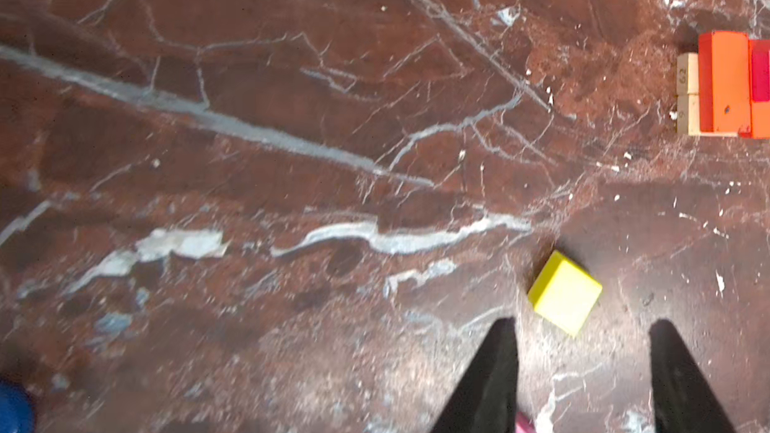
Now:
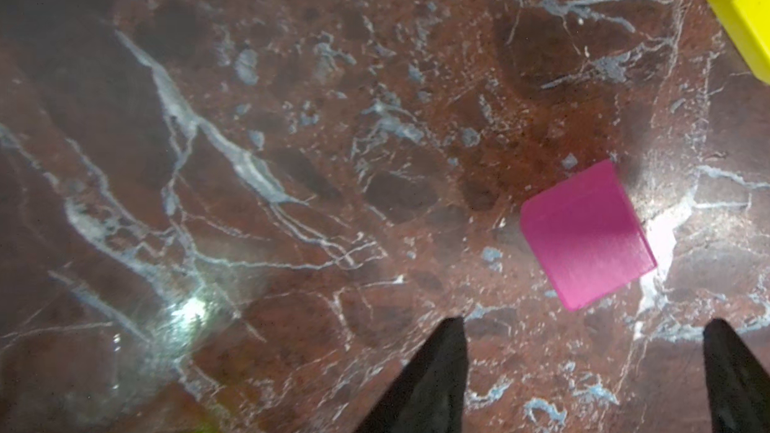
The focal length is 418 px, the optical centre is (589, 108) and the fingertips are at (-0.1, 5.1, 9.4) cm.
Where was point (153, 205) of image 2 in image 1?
out of view
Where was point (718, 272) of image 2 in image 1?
[582, 430]
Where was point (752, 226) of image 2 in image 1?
[591, 396]
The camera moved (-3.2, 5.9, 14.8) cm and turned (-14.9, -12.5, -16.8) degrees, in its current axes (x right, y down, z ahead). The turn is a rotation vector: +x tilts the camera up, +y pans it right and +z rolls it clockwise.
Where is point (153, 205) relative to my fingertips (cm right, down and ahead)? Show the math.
Same point in image 1: out of view, so can't triangulate
Estimated depth ≈ 11.8 cm
Right of the camera ≈ -12.4 cm
Down from the camera ≈ 2.6 cm
From the fingertips = (right, down, depth) − fingertips = (-12.4, 2.6, 11.8) − (-0.1, 5.1, 9.4) = (-12.3, -2.5, 2.4) cm
Between the fingers? no
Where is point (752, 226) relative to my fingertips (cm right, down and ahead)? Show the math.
Same point in image 1: (591, 396)
Lens distortion: small
With the camera's turn undone = (591, 396) rotated by (14.9, 12.5, 16.8) degrees = (617, 262)
Disparity in x = 617 − 752 = -135 px
Pixels from centre = 617 − 589 = 28 px
Depth = (focal length × move right − pixels from centre × move ahead) / disparity = (418 × (-3.2) − 28 × 14.8) / (-135) = (-1337.6 − 414.4) / (-135) = -1752 / (-135) = 13.0 cm
Right of the camera ≈ 5.1 cm
Down from the camera ≈ 3.4 cm
From the fingertips = (right, down, depth) − fingertips = (5.1, 3.4, 13.0) − (-0.1, 5.1, 9.4) = (5.2, -1.7, 3.6) cm
Between the fingers? no
